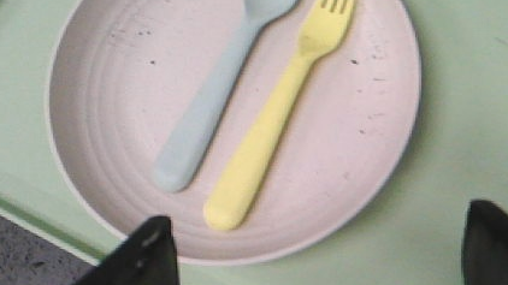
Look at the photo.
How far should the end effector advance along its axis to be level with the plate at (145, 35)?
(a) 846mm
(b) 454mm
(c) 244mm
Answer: c
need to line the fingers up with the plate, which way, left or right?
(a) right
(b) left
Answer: b
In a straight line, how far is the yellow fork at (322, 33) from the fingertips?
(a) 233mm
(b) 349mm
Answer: a
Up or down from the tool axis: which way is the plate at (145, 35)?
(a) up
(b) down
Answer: b
